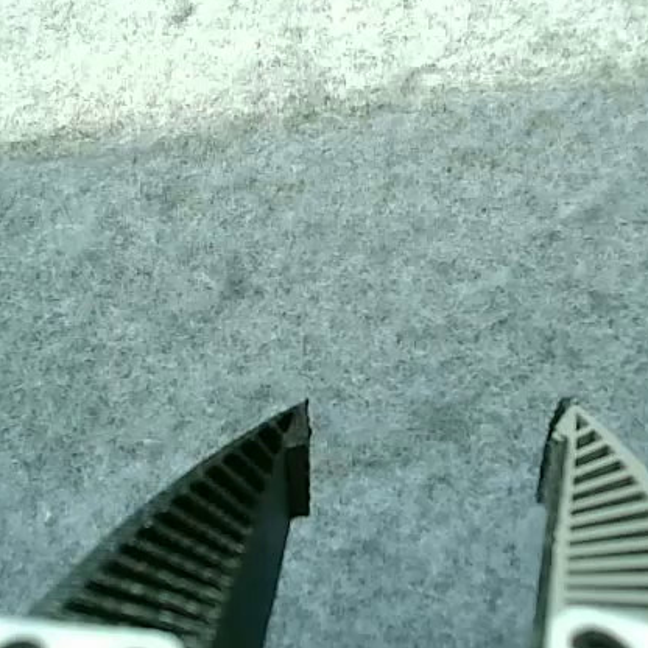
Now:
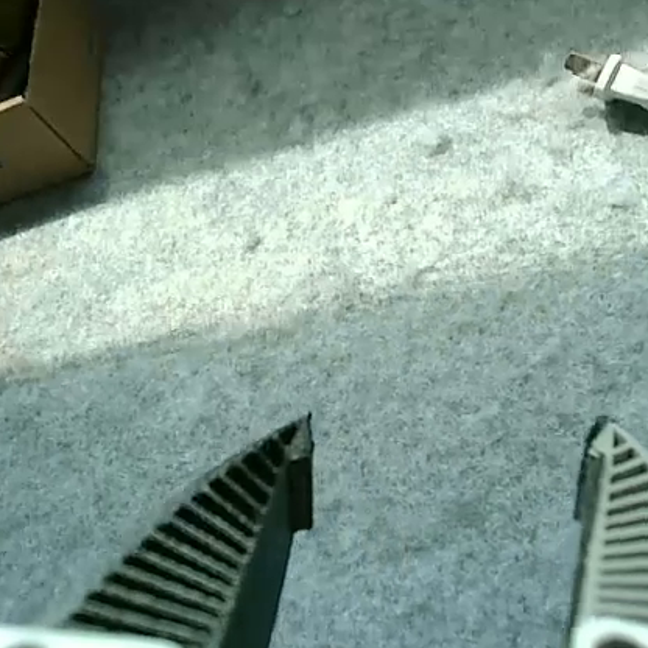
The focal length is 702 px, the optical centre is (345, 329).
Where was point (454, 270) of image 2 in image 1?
[463, 72]
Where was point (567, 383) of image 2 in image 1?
[611, 250]
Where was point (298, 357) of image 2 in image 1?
[229, 179]
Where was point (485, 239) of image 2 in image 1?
[513, 30]
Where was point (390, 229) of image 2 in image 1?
[378, 6]
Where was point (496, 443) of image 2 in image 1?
[497, 326]
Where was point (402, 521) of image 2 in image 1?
[353, 423]
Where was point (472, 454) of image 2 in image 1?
[462, 338]
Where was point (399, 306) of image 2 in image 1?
[379, 118]
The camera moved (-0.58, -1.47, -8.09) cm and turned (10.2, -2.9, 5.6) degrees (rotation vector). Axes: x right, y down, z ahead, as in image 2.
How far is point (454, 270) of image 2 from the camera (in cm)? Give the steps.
Same point in image 1: (463, 72)
Lens distortion: small
Without the rotation = (463, 72) rotated by (-10.2, 2.9, -5.6) degrees = (474, 193)
Parallax in y = 193 - 270 = -77 px
Pixels from centre = 193 - 329 = -136 px
Depth = (focal length * move down - pixels from centre * move ahead) / parallax = (702 * (-1.47) - (-136) * (-8.09)) / (-77) = (-1031.94 - 1100.24) / (-77) = -2132.18 / (-77) = 27.7 cm
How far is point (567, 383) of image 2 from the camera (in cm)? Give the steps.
Same point in image 1: (611, 250)
Lens distortion: small
Without the rotation = (611, 250) rotated by (-10.2, 2.9, -5.6) degrees = (647, 347)
Parallax in x = 647 - 567 = 80 px
Pixels from centre = 647 - 345 = 302 px
Depth = (focal length * move right - pixels from centre * move ahead) / parallax = (702 * (-0.58) - 302 * (-8.09)) / 80 = (-407.16 - (-2443.18)) / 80 = 2036.02 / 80 = 25.5 cm
